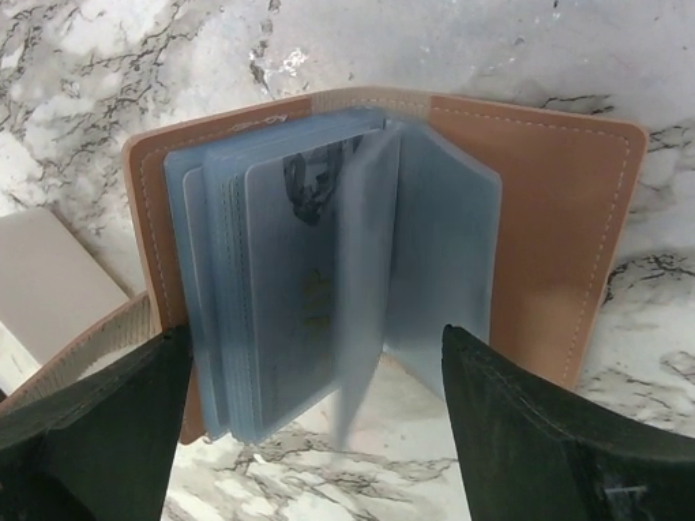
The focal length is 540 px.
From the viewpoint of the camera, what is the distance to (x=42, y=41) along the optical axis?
0.732 ft

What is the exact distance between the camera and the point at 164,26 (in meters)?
0.193

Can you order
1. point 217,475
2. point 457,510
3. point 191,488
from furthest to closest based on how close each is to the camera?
1. point 191,488
2. point 217,475
3. point 457,510

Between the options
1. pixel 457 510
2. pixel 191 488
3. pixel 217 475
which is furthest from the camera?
pixel 191 488

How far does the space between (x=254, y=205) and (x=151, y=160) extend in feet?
0.085

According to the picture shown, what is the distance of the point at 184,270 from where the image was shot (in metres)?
0.138

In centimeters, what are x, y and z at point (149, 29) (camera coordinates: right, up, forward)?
(-7.3, 8.5, 19.6)

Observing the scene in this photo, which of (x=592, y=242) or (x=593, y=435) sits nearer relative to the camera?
(x=593, y=435)

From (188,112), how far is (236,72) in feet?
0.096

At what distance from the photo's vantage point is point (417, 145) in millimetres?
163

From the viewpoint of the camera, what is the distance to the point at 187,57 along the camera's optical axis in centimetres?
19.4

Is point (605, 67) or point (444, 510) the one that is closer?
point (605, 67)

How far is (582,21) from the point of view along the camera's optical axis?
13.5cm

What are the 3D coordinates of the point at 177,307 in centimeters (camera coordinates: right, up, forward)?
(-4.6, -1.3, 14.2)

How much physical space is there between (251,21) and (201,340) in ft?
0.347

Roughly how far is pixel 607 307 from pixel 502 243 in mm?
37

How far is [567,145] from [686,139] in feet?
0.092

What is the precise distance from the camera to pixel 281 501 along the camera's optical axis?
293 mm

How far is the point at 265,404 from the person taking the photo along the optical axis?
160 mm

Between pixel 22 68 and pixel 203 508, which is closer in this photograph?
pixel 22 68

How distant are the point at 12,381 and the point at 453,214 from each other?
367 mm

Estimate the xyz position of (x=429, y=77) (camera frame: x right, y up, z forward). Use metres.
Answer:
(0.024, 0.054, 0.158)

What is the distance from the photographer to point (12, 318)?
0.718 feet
